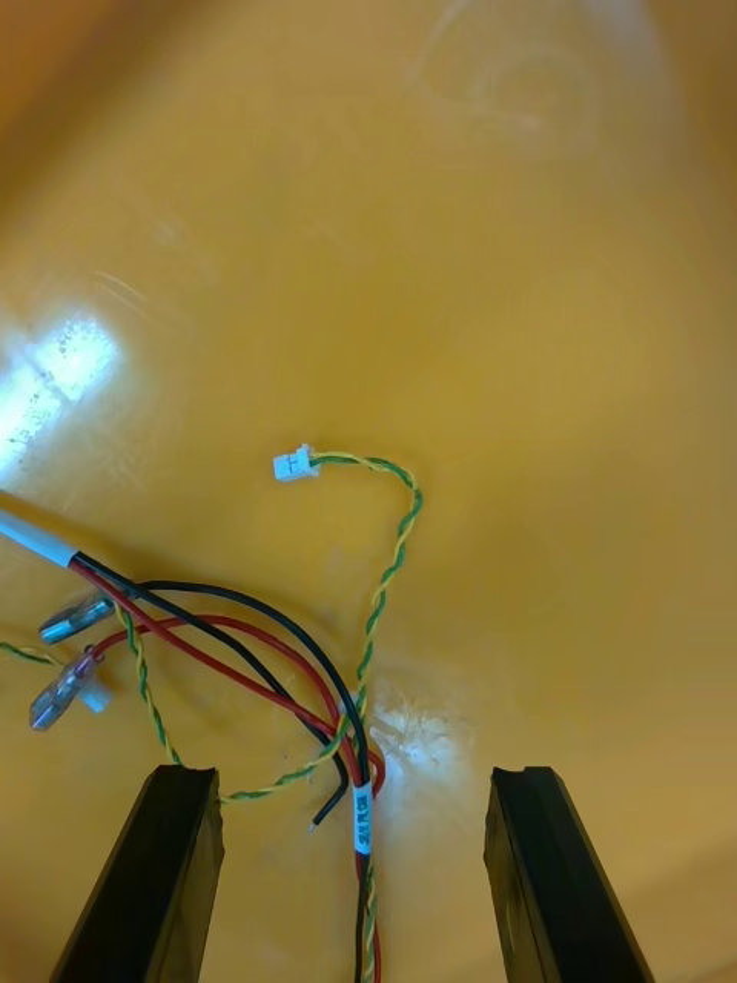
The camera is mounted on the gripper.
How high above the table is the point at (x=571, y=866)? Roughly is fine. It's 0.06 m up.
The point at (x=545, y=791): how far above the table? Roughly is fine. It's 0.05 m up.
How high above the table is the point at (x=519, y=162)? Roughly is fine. Its height is 0.00 m.
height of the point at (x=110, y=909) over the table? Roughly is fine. Its height is 0.07 m.
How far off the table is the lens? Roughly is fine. It's 0.12 m up.
